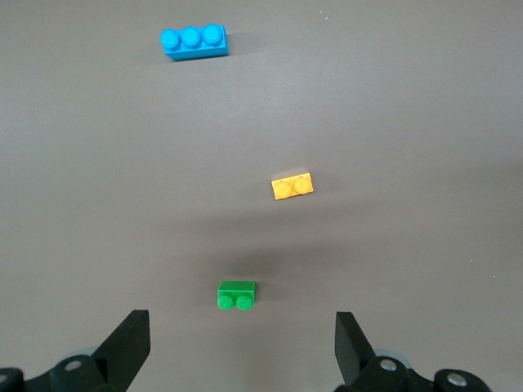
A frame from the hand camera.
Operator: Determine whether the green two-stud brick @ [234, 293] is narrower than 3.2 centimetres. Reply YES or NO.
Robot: NO.
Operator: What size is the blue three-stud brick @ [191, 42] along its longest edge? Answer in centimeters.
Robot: 9.4 centimetres.
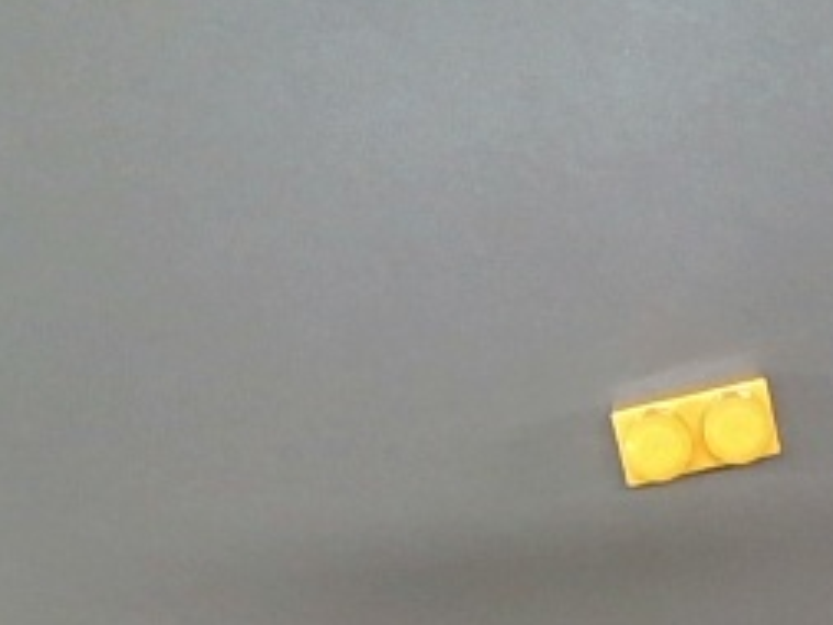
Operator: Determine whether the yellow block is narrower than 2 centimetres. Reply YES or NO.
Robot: NO.
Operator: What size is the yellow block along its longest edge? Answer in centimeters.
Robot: 5.9 centimetres.
